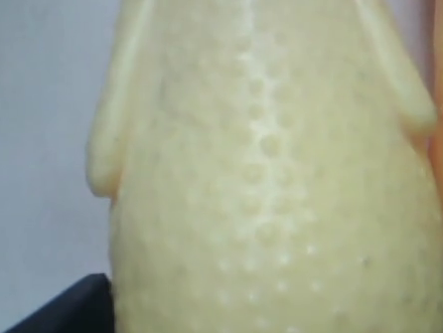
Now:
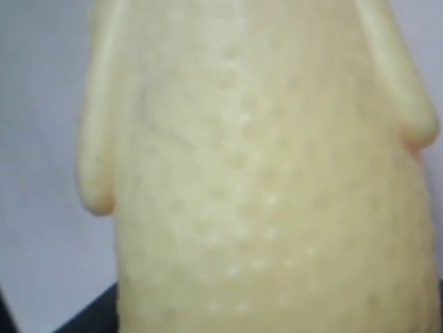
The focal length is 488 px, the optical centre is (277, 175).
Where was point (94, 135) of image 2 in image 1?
moved
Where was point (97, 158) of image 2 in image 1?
moved
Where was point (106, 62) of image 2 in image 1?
moved
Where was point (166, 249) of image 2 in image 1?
moved
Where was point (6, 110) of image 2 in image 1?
out of view
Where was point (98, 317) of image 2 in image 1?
on the gripper
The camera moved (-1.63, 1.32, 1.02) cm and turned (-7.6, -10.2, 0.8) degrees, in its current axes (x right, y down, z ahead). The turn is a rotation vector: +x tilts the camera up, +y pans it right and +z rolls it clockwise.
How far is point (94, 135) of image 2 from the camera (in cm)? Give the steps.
In image 1: it moved, so can't triangulate
Estimated depth ~ 8.4 cm
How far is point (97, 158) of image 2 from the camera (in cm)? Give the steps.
In image 1: it moved, so can't triangulate
Estimated depth ~ 8.4 cm
